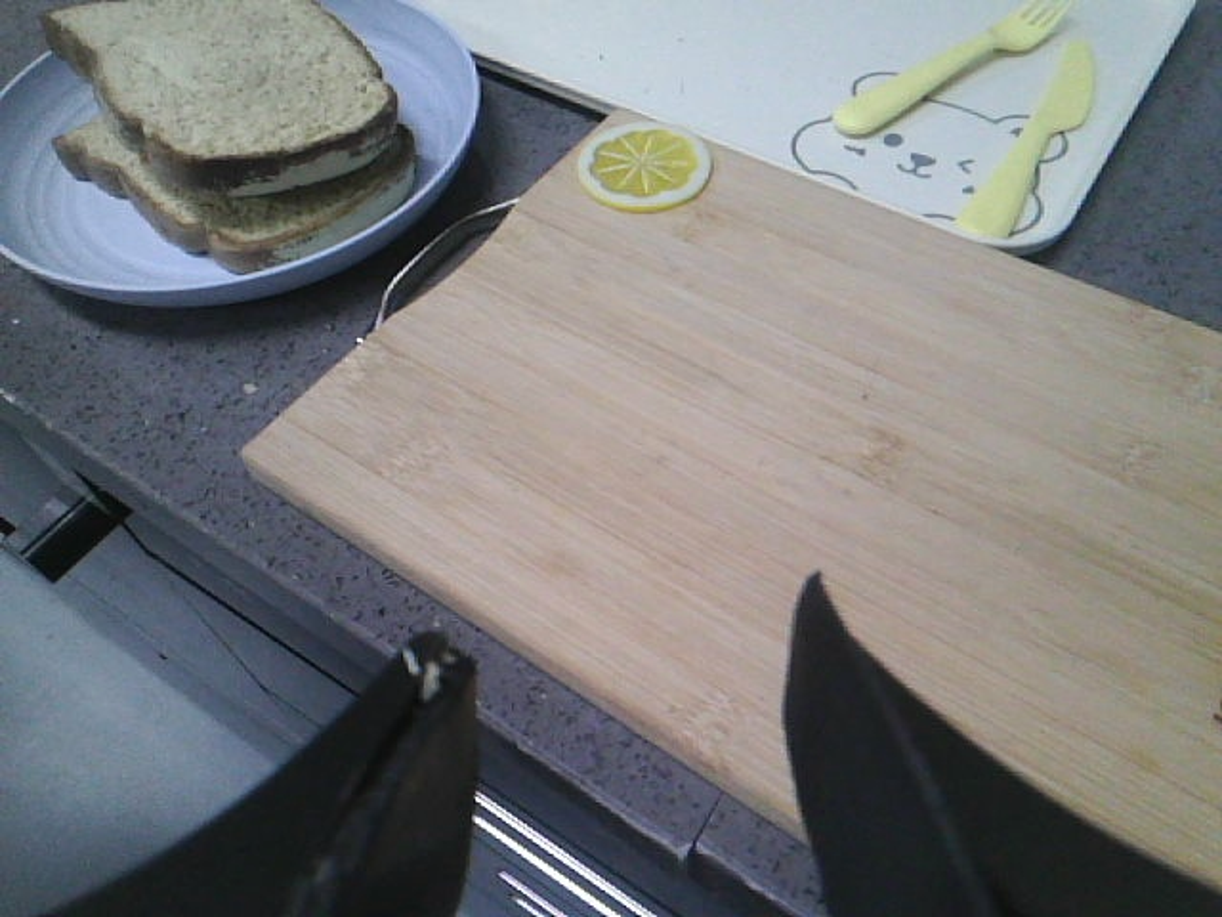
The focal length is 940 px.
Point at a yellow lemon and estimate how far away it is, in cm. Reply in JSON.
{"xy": [642, 167], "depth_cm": 40.9}
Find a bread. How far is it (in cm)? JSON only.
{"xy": [243, 96], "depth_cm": 38.4}
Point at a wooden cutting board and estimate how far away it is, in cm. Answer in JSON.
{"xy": [638, 421], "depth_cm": 33.3}
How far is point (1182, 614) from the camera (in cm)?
28.3
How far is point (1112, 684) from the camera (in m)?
0.271
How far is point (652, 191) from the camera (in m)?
0.400
